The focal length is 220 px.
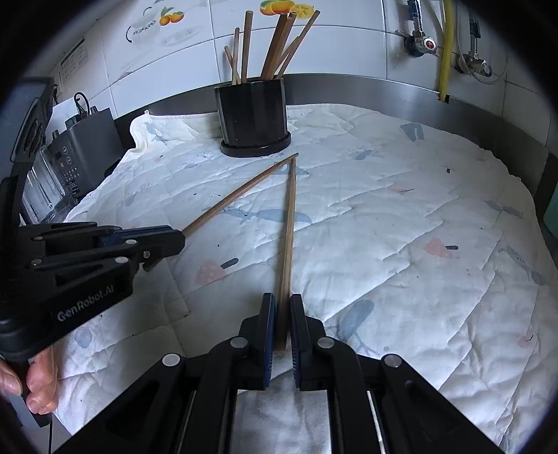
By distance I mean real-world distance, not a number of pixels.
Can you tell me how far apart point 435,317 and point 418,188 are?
0.534ft

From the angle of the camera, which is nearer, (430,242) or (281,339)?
(281,339)

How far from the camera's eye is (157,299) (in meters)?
0.135

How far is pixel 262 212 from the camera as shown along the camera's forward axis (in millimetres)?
198

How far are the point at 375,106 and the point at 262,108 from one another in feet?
0.727

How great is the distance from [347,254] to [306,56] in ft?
1.264

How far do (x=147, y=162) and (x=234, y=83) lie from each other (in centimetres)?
22.8

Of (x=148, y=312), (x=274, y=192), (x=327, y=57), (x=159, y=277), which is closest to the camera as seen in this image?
(x=148, y=312)

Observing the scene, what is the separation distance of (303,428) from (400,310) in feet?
0.287

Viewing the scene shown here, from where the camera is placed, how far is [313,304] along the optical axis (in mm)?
124

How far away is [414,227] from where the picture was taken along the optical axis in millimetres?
166

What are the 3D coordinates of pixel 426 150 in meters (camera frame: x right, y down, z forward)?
(0.248, -0.133, 0.291)

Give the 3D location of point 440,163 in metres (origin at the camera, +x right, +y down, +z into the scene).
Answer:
(0.251, -0.104, 0.263)

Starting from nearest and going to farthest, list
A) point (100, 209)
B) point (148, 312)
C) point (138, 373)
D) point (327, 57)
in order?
1. point (138, 373)
2. point (148, 312)
3. point (100, 209)
4. point (327, 57)

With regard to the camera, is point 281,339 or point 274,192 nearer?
point 281,339

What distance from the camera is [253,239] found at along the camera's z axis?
0.565 feet

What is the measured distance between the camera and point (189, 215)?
20.7 centimetres

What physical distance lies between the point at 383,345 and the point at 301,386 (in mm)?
61

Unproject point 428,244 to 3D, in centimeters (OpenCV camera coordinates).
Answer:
(12.3, 1.3, 14.9)

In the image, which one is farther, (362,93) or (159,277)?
(362,93)

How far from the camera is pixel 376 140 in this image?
1.083 feet

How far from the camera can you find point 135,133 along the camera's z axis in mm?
389

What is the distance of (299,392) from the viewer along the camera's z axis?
8.4 cm
